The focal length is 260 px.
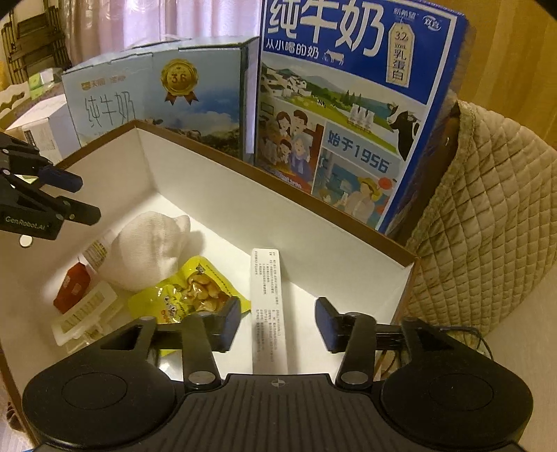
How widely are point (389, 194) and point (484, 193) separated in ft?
0.69

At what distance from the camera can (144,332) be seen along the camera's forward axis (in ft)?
0.25

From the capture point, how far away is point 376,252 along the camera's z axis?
17.3 cm

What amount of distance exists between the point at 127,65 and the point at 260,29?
16.7 cm

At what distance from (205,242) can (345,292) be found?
0.17 m

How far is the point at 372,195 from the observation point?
0.888ft

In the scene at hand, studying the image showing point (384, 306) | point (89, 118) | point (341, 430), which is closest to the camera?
point (341, 430)

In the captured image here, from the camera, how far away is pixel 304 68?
0.782 feet

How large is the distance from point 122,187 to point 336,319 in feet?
1.08

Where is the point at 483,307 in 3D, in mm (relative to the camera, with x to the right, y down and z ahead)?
(484, 161, 459)

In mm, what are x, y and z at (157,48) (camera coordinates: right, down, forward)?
(-145, -228, 223)

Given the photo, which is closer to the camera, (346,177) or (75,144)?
(346,177)

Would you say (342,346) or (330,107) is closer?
(342,346)

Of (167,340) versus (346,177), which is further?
(346,177)

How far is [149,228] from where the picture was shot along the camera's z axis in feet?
0.79

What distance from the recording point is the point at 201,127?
0.29 m

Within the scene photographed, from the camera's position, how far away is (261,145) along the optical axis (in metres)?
0.36

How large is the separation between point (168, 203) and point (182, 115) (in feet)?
0.41

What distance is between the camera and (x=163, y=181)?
0.32 meters

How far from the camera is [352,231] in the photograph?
0.586 feet

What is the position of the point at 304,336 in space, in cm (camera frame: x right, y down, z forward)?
(2.5, 9.3, 23.7)

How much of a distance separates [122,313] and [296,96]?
30.6 cm

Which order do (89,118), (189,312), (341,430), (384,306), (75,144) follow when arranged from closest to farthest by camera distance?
(341,430) → (384,306) → (189,312) → (89,118) → (75,144)
